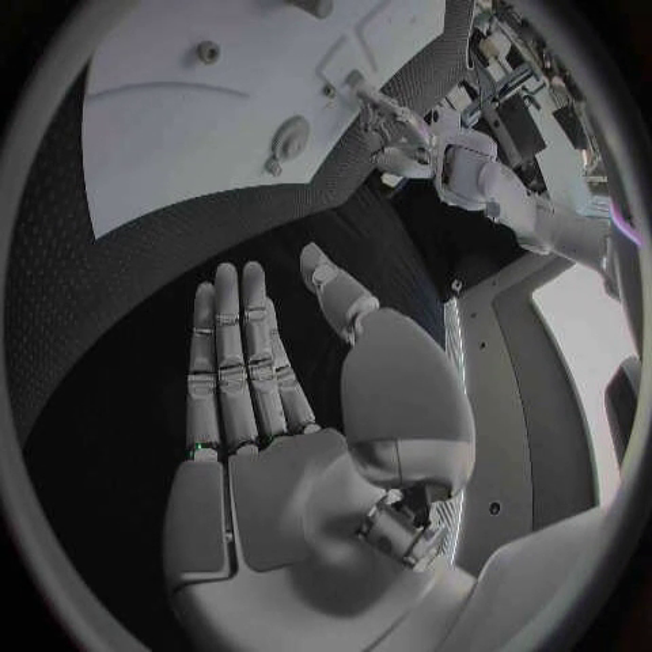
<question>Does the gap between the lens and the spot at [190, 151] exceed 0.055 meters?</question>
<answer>Yes</answer>
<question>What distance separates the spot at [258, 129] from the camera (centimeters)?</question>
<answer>Approximately 14.8 centimeters</answer>
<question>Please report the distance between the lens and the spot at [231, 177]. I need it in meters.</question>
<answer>Approximately 0.178 meters</answer>
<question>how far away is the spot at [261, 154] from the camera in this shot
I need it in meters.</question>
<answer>Approximately 0.184 meters</answer>
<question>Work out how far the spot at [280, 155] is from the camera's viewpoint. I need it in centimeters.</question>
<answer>Approximately 19.6 centimeters</answer>
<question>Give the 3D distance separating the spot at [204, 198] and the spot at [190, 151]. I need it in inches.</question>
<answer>Approximately 3.1 inches</answer>
